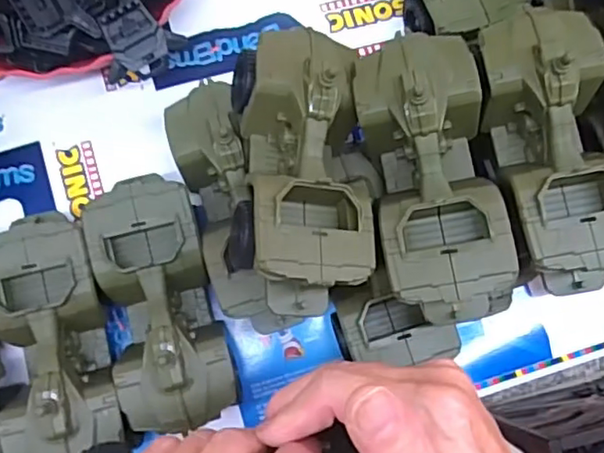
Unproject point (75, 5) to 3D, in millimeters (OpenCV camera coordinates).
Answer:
(-172, -168, 459)

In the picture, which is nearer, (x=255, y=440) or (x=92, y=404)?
(x=255, y=440)

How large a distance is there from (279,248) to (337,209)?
2.55 inches

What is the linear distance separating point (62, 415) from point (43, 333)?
0.060m

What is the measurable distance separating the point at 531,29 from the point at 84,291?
352 mm

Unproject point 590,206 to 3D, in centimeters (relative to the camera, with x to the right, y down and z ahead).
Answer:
(19.3, -1.3, 40.5)

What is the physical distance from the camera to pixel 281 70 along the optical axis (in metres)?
0.387

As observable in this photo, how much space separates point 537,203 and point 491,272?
0.054m

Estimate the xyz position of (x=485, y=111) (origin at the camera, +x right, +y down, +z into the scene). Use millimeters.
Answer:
(125, -78, 412)

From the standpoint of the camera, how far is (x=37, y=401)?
39.1 centimetres

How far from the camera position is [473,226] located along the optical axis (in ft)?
1.306

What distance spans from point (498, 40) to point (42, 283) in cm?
36.4

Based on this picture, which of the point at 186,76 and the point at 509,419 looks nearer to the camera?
the point at 186,76

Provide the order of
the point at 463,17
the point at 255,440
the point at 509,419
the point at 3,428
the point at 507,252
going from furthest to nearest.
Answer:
the point at 509,419
the point at 463,17
the point at 3,428
the point at 507,252
the point at 255,440

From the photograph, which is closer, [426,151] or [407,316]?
[426,151]

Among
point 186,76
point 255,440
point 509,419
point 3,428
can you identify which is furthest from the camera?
point 509,419

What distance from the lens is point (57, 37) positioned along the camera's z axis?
0.461 metres

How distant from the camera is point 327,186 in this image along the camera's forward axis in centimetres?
37.3

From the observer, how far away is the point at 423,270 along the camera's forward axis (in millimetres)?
376

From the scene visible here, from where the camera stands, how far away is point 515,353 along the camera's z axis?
1.611 ft

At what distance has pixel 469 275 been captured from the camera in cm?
37.1

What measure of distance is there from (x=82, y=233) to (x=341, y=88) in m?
0.208

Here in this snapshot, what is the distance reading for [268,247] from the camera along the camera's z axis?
35.6 centimetres
